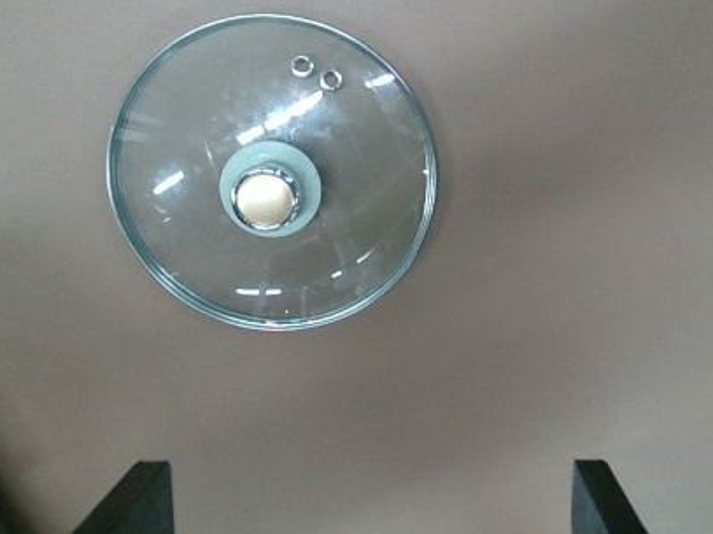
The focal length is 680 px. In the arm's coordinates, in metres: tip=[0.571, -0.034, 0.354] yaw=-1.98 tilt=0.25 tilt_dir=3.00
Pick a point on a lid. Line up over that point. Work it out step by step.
Lid: at (274, 177)
Spot straight below the gripper: (369, 149)
Error right in the image: about -0.062 m
Error up in the image: about -0.003 m
Image right, in the arm's axes = (cos(yaw), sin(yaw)) = (cos(-1.98), sin(-1.98)) = (-0.398, -0.917)
Image up, in the arm's axes = (-sin(yaw), cos(yaw)) = (0.917, -0.398)
Move = error right * image right + error up * image up = -0.062 * (-0.398, -0.917) + (-0.003) * (0.917, -0.398) = (0.022, 0.058) m
Target = tip + move = (0.571, -0.034) + (0.022, 0.058) = (0.593, 0.024) m
Length of the move = sqrt(0.022^2 + 0.058^2) = 0.062 m
Lined up before moving (within 0.02 m)? 0.062 >= 0.02, so no
